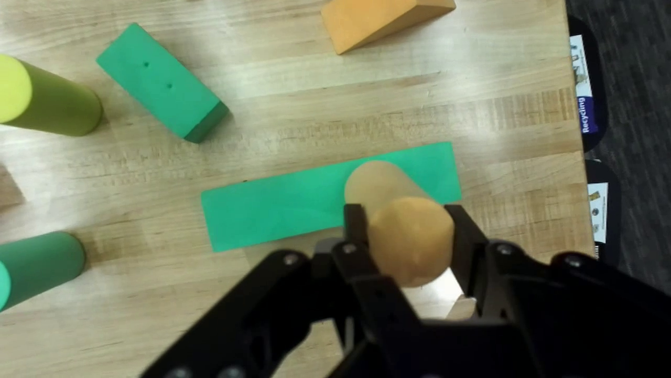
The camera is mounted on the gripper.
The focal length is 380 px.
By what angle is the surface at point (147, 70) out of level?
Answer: 1°.
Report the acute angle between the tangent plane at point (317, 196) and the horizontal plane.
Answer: 1°.
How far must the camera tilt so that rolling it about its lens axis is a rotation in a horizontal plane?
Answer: 5°.
